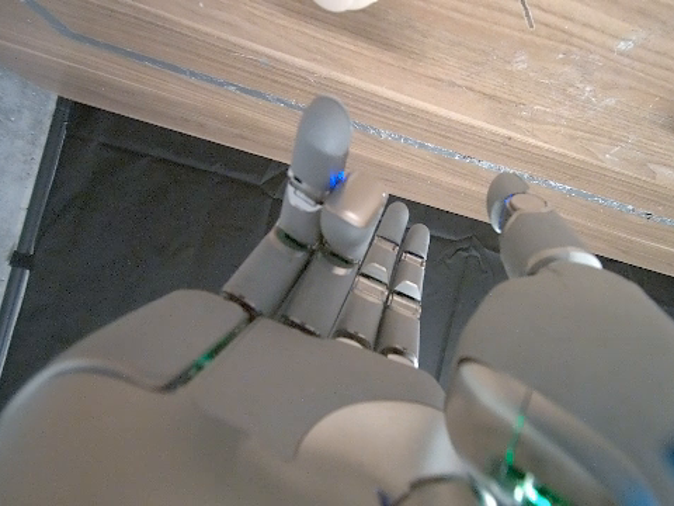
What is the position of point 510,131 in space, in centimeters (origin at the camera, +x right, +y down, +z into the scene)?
(15.3, -9.8, 26.0)

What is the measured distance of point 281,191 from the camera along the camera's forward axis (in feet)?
1.929

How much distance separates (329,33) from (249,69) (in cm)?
11.0

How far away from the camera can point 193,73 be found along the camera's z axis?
345 millimetres

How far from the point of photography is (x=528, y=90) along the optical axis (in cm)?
20.6

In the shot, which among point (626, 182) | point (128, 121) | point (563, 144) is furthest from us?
point (128, 121)

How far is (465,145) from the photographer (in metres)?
0.311

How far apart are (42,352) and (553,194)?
826 mm

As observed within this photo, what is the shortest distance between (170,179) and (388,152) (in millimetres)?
404

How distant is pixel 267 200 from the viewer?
23.16 inches

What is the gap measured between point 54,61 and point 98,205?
0.228 m

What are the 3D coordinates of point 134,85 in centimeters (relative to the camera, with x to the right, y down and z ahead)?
(-24.4, -19.0, 43.0)

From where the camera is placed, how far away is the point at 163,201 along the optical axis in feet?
1.945

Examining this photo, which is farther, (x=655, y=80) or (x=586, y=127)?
(x=586, y=127)

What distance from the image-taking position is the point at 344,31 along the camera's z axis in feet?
0.697

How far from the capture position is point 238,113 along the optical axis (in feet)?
1.359

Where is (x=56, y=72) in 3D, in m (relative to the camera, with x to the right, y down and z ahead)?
(-0.358, -0.215, 0.468)

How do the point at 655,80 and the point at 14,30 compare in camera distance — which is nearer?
the point at 655,80

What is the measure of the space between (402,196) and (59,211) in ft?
1.931

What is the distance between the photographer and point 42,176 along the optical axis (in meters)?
0.602

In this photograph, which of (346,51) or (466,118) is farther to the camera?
(466,118)

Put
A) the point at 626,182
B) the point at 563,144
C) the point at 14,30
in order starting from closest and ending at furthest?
the point at 563,144 < the point at 626,182 < the point at 14,30

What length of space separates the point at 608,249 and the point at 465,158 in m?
0.416
